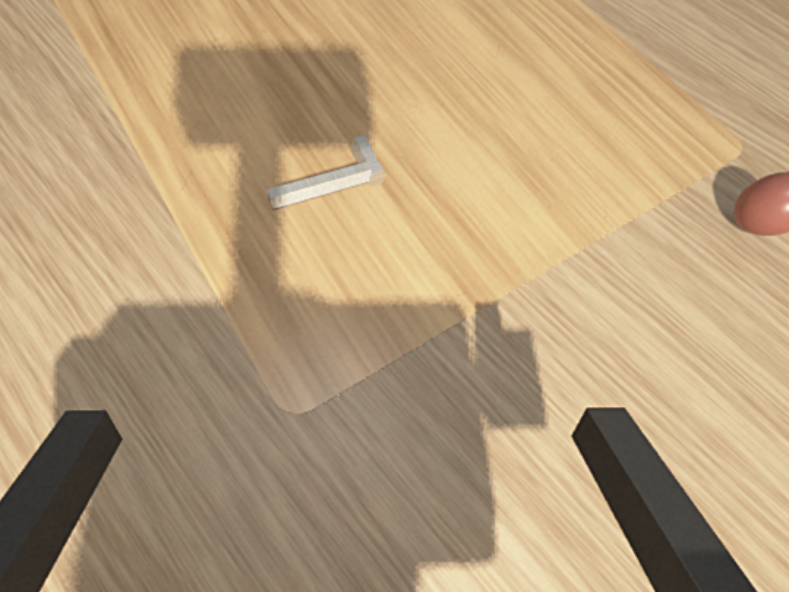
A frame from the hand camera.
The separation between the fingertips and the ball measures 7 inches.
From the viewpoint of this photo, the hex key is 6 inches away.
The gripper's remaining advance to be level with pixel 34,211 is 4 inches.
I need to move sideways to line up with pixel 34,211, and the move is 5 inches to the left.
